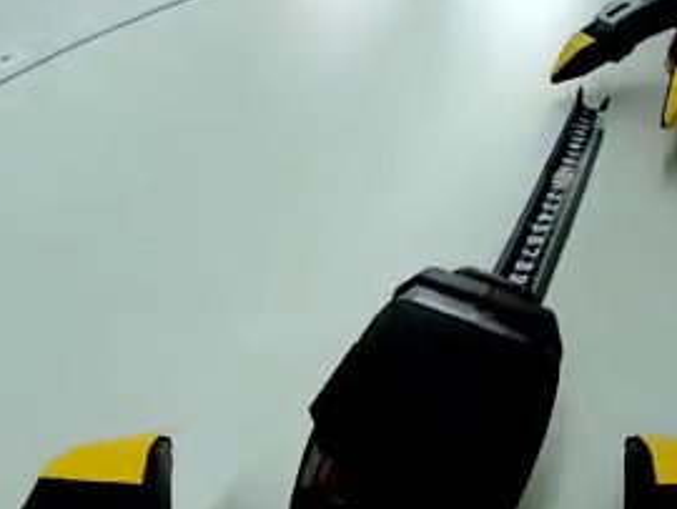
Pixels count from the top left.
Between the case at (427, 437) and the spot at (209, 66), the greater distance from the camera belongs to the spot at (209, 66).
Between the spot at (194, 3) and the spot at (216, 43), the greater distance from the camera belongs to the spot at (194, 3).
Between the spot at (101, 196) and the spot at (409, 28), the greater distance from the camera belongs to the spot at (409, 28).
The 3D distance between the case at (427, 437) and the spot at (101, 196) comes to 21.8 cm.
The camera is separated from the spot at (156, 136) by 29.2 cm.
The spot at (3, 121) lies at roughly 29.8 cm from the camera.
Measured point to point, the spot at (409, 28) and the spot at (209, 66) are 19.3 cm apart.
